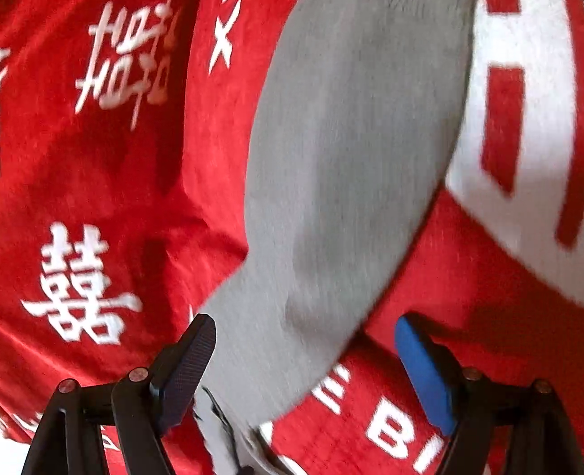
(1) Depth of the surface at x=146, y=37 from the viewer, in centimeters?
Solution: ~21.6cm.
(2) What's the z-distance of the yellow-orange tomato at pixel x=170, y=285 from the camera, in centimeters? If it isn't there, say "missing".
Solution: missing
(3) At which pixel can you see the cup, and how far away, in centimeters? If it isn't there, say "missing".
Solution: missing
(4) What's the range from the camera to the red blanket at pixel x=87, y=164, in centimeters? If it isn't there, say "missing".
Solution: ~23.6cm.
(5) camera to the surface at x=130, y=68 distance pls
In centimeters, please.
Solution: ~22.4cm.
